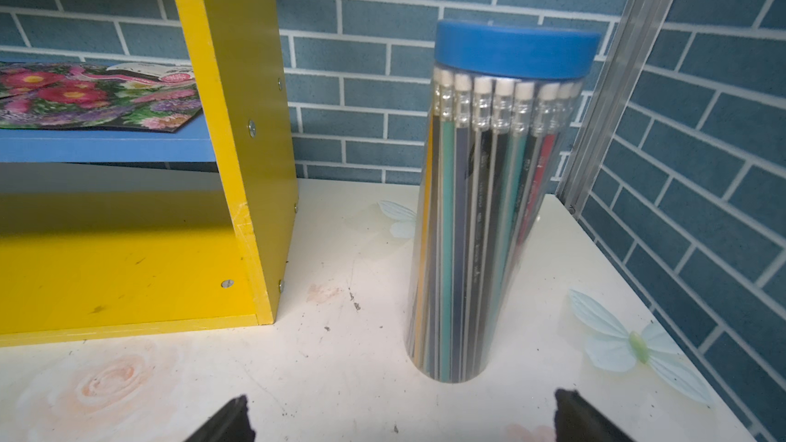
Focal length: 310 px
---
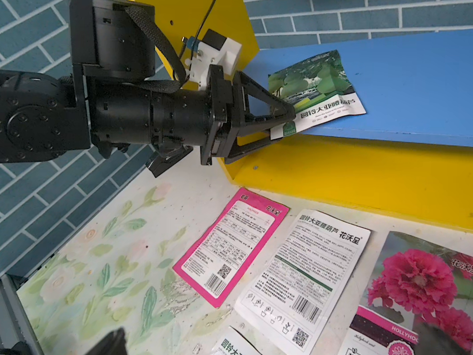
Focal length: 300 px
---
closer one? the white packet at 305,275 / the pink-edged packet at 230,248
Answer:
The white packet.
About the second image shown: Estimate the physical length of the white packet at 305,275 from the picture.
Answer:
~17.5 centimeters.
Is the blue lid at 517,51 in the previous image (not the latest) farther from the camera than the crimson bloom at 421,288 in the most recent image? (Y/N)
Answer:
N.
